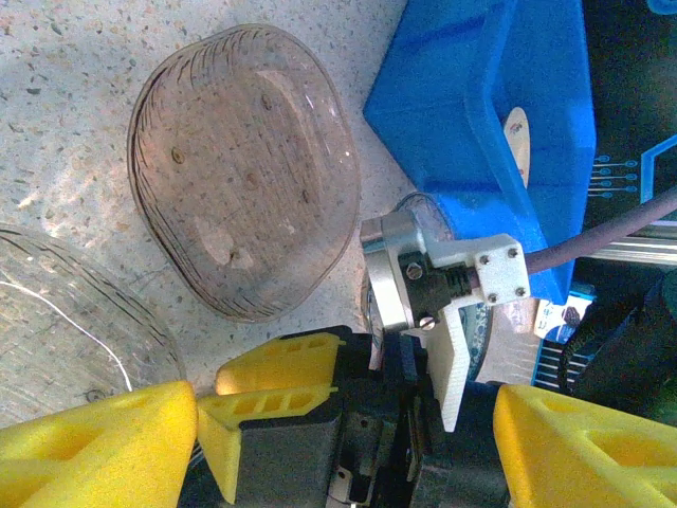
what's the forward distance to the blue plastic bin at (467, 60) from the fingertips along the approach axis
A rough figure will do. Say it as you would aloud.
Twenty-two centimetres
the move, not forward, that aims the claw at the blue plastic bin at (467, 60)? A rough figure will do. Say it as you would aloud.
Right by seven centimetres, then up by six centimetres
